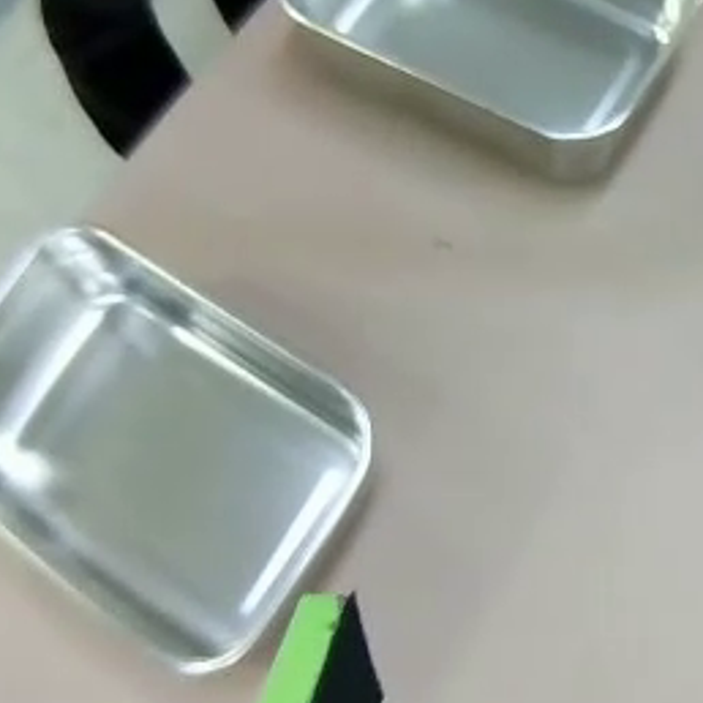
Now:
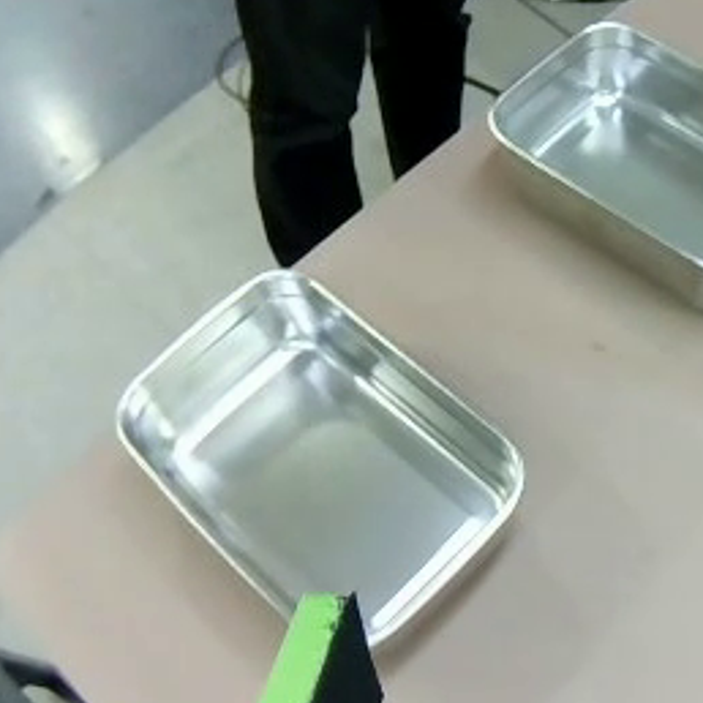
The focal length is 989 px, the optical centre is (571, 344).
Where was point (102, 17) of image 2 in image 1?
out of view
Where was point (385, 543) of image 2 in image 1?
[239, 515]
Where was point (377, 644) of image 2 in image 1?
[247, 639]
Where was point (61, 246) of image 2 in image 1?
out of view
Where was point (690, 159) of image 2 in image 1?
out of view
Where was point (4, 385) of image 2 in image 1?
out of view
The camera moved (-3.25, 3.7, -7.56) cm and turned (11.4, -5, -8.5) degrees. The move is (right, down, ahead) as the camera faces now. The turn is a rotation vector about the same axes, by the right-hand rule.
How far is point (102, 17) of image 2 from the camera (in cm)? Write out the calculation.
Match in image 1: out of view, so can't triangulate
Depth ≈ 204.7 cm
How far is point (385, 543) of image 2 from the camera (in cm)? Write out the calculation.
Match in image 1: (239, 515)
Lens distortion: too large to triangulate
Depth ≈ 47.6 cm
